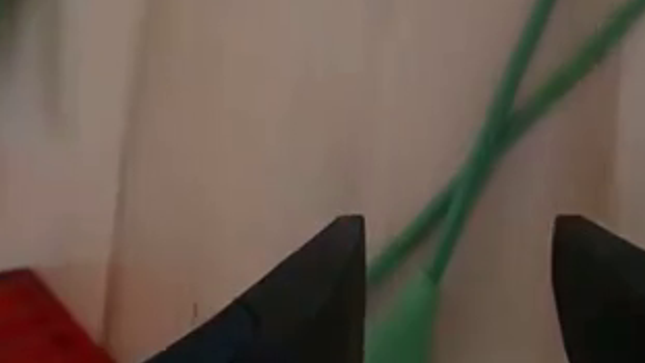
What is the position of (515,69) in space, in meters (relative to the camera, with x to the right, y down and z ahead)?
(0.046, -0.027, 0.156)

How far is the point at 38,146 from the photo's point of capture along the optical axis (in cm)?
21.9

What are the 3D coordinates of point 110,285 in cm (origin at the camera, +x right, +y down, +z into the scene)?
(-6.0, 2.9, 20.5)

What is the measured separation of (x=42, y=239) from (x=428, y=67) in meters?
0.130

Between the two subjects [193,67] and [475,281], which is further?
[193,67]

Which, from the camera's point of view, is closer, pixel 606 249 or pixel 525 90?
pixel 606 249

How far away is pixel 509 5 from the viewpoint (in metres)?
0.156

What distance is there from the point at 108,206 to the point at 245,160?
0.156ft

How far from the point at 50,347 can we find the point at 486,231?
123 millimetres

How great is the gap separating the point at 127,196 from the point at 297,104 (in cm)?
6.0

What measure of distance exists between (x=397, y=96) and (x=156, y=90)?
0.243 feet

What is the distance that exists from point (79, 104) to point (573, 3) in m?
0.147

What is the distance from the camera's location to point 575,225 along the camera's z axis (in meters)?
0.098

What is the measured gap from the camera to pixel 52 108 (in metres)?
0.217

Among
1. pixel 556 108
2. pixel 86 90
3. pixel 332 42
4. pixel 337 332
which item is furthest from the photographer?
pixel 86 90

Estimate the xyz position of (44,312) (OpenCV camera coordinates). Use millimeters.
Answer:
(-78, 37, 204)

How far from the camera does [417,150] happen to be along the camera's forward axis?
0.543 feet

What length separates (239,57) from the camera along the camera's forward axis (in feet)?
0.619

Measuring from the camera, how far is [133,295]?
201mm

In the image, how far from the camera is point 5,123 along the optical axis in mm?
225

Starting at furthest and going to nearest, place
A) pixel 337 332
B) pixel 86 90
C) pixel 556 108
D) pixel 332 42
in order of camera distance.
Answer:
pixel 86 90
pixel 332 42
pixel 556 108
pixel 337 332

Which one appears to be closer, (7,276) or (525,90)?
(525,90)

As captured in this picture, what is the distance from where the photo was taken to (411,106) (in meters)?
0.167
